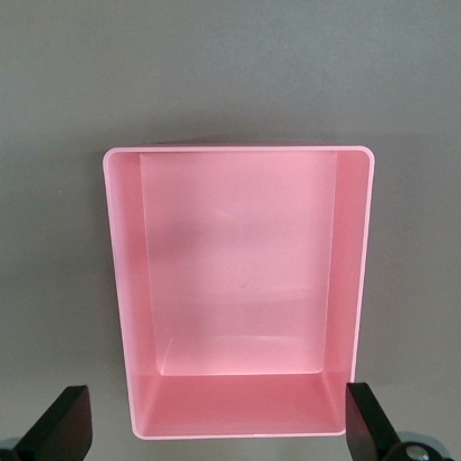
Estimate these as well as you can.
**Report the distance the pink bin at (240, 240) lies ahead of the fingertips along the gripper's heading.
(a) 48 inches
(b) 14 inches
(c) 91 inches
(d) 26 inches**
b

**Is my end effector aligned on the pink bin at (240, 240) inside 1 inch?
(a) No
(b) Yes**
b

